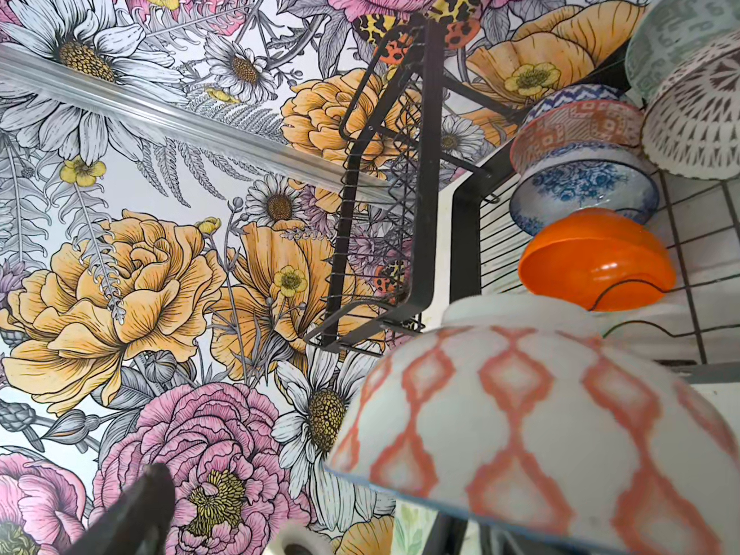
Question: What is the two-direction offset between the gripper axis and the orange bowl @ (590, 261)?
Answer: 24.4 centimetres to the right and 6.8 centimetres down

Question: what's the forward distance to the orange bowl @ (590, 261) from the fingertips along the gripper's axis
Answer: 25.2 centimetres

